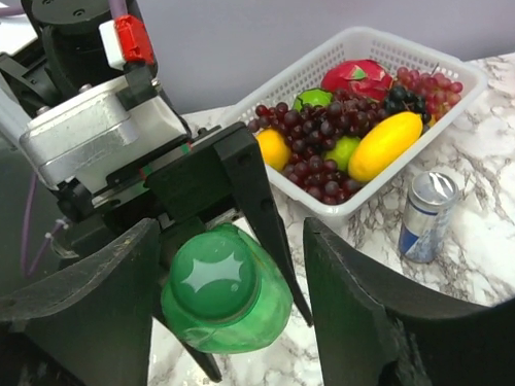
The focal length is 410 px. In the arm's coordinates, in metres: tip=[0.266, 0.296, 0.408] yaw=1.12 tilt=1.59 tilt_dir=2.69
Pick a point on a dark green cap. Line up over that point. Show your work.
Dark green cap: pixel (215, 284)
Where the gripper would land: (230, 227)
Error right in the image ~ -0.004 m
Error up in the image ~ -0.024 m
Image right, in the arm's axes = (cos(yaw), sin(yaw)) = (cos(1.12), sin(1.12)) = (0.436, 0.900)
Image up, in the arm's axes = (-sin(yaw), cos(yaw)) = (-0.900, 0.436)
Move = error right * image right + error up * image up = -0.004 * (0.436, 0.900) + (-0.024) * (-0.900, 0.436) = (0.020, -0.014) m
Target = tip + move = (0.266, 0.296) + (0.020, -0.014) = (0.286, 0.282) m
Length of the move = sqrt(0.020**2 + (-0.014)**2) = 0.024 m
Lined up to begin with (within 0.02 m)? 0.024 >= 0.02, so no
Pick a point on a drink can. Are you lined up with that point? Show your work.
Drink can: pixel (433, 195)
Where the gripper would land: (230, 227)
Error right in the image ~ 0.174 m
Error up in the image ~ 0.187 m
Image right, in the arm's axes = (cos(yaw), sin(yaw)) = (cos(1.12), sin(1.12)) = (0.436, 0.900)
Image up, in the arm's axes = (-sin(yaw), cos(yaw)) = (-0.900, 0.436)
Move = error right * image right + error up * image up = 0.174 * (0.436, 0.900) + 0.187 * (-0.900, 0.436) = (-0.092, 0.238) m
Target = tip + move = (0.266, 0.296) + (-0.092, 0.238) = (0.174, 0.534) m
Length of the move = sqrt((-0.092)**2 + 0.238**2) = 0.255 m
Lined up (within 0.02 m)? 0.255 >= 0.02, so no
